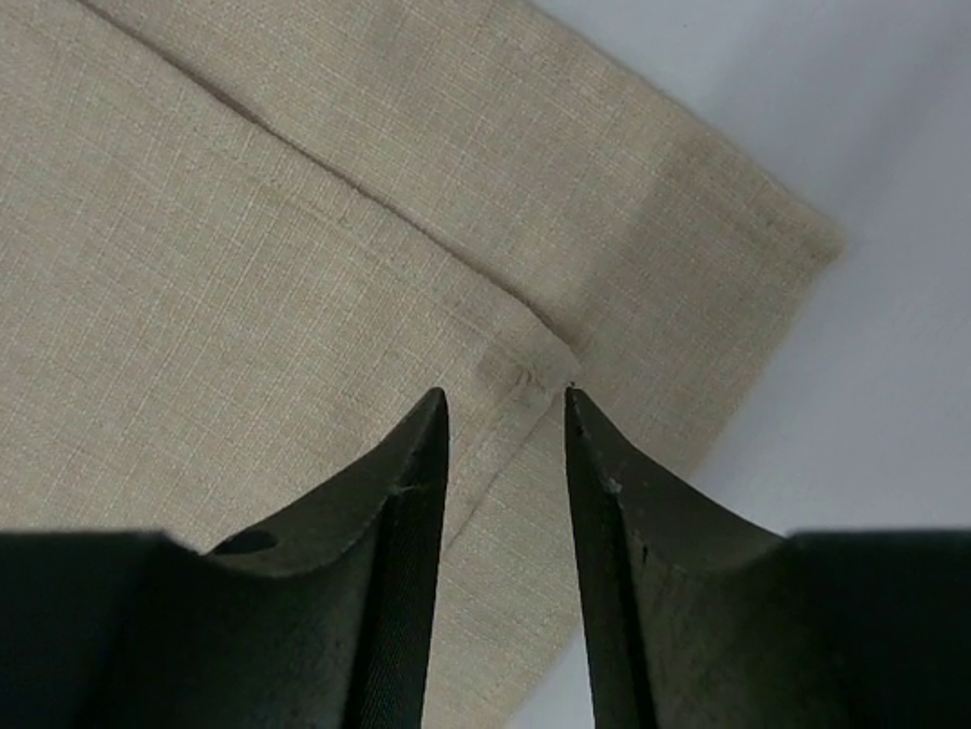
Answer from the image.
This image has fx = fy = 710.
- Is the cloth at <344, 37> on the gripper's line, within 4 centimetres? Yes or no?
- No
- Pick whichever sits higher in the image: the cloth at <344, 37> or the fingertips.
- The cloth at <344, 37>.
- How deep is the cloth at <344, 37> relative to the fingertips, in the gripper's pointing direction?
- Approx. 60 millimetres.
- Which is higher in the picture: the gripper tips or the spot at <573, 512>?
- The gripper tips.
